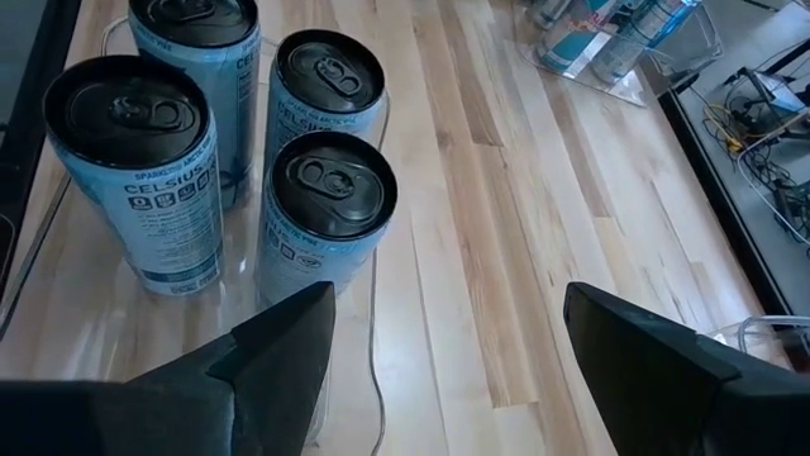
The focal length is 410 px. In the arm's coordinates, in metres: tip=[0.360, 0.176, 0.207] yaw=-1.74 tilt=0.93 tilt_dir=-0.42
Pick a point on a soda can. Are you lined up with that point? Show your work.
Soda can: at (128, 113)
Where the gripper would land if lowered straight down: (329, 405)
Error right in the image ≈ -0.111 m
Error up in the image ≈ 0.078 m
Image right, in the arm's axes = (cos(yaw), sin(yaw)) = (cos(-1.74), sin(-1.74)) = (-0.168, -0.986)
Image up, in the arm's axes = (-sin(yaw), cos(yaw)) = (0.986, -0.168)
Move = error right · image right + error up · image up = -0.111 · (-0.168, -0.986) + 0.078 · (0.986, -0.168) = (0.096, 0.096) m
Target = tip + move = (0.360, 0.176) + (0.096, 0.096) = (0.456, 0.272) m
Length of the move = √(0.096² + 0.096²) = 0.136 m
Lined up (within 0.02 m)? 0.136 ≥ 0.02, so no
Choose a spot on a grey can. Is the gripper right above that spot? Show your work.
Grey can: at (327, 80)
Where the gripper would land if lowered straight down: (329, 405)
Error right in the image ≈ -0.039 m
Error up in the image ≈ 0.124 m
Image right, in the arm's axes = (cos(yaw), sin(yaw)) = (cos(-1.74), sin(-1.74)) = (-0.168, -0.986)
Image up, in the arm's axes = (-sin(yaw), cos(yaw)) = (0.986, -0.168)
Move = error right · image right + error up · image up = -0.039 · (-0.168, -0.986) + 0.124 · (0.986, -0.168) = (0.129, 0.018) m
Target = tip + move = (0.360, 0.176) + (0.129, 0.018) = (0.489, 0.194) m
Length of the move = √(0.129² + 0.018²) = 0.130 m
Lined up (within 0.02 m)? 0.130 ≥ 0.02, so no
